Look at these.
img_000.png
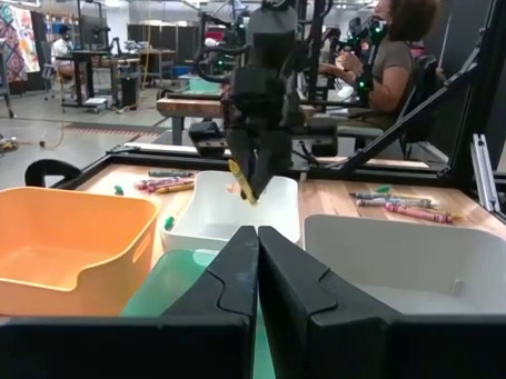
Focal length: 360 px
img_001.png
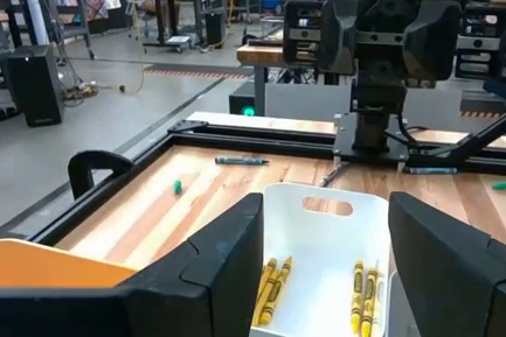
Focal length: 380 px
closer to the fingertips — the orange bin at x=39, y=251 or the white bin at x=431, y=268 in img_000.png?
the white bin
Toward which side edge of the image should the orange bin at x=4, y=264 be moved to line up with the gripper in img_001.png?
right
